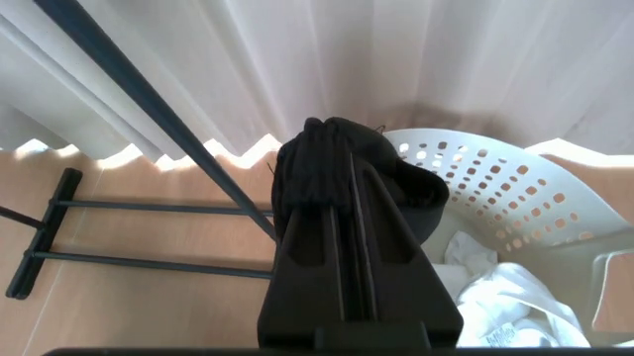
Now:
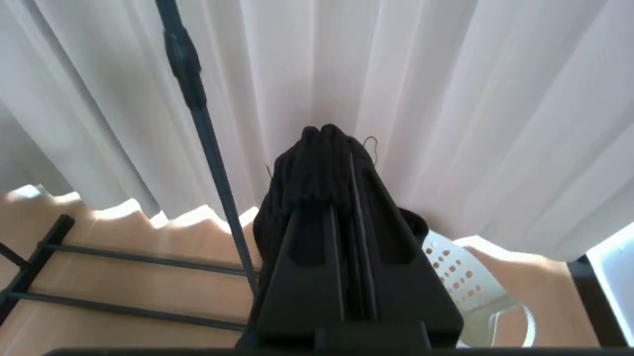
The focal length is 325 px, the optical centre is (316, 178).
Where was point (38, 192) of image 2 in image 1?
[43, 146]
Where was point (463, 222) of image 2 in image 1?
[538, 127]
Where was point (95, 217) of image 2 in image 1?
[101, 166]
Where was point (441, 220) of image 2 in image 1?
[507, 124]
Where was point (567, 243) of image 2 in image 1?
out of view
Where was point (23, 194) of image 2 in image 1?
[29, 150]
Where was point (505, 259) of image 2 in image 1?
[602, 166]
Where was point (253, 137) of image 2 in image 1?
[233, 40]
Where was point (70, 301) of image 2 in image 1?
[90, 257]
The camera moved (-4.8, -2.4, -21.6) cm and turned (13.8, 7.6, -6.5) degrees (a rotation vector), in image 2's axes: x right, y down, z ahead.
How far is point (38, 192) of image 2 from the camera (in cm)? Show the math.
In image 1: (43, 146)
Lens distortion: small
With the camera's turn undone = (43, 146) rotated by (-13.8, -7.6, 6.5) degrees = (-36, 188)
Shift in x = -36 − 38 = -74 px
Pixels from centre = -36 − 316 = -352 px
Depth = (focal length × move right − pixels from centre × move ahead) / shift = (325 × (-4.8) − (-352) × (-21.6)) / (-74) = (-1560 − 7603.2) / (-74) = -9163.2 / (-74) = 123.8 cm
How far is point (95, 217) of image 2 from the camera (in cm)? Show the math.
In image 1: (101, 166)
Lens distortion: small
With the camera's turn undone = (101, 166) rotated by (-13.8, -7.6, 6.5) degrees = (28, 218)
Shift in x = 28 − 95 = -67 px
Pixels from centre = 28 − 316 = -288 px
Depth = (focal length × move right − pixels from centre × move ahead) / shift = (325 × (-4.8) − (-288) × (-21.6)) / (-67) = (-1560 − 6220.8) / (-67) = -7780.8 / (-67) = 116.1 cm
